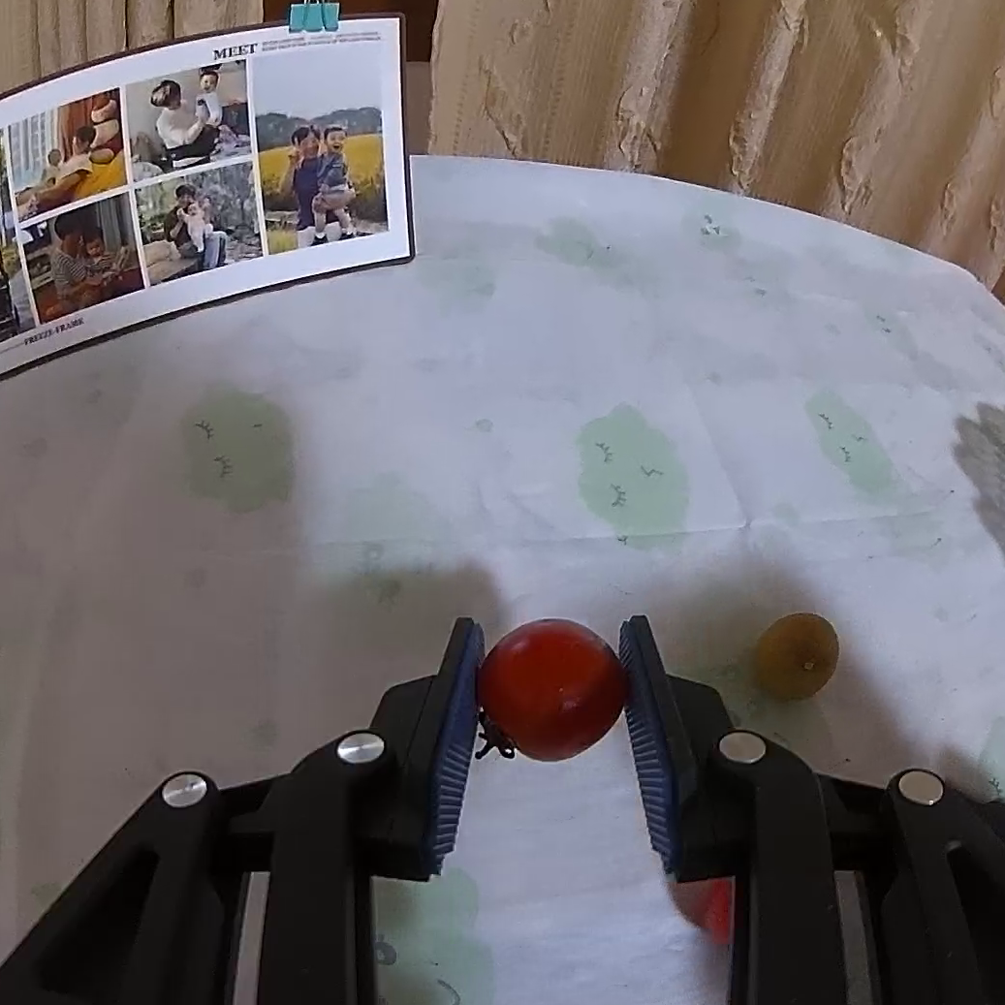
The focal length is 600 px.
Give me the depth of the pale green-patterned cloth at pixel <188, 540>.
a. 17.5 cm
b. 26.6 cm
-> a
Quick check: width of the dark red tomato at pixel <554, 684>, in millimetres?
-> 26 mm.
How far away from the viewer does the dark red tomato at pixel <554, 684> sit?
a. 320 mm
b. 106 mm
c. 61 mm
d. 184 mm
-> b
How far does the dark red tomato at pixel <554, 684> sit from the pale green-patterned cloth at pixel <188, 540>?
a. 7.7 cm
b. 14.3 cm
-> b
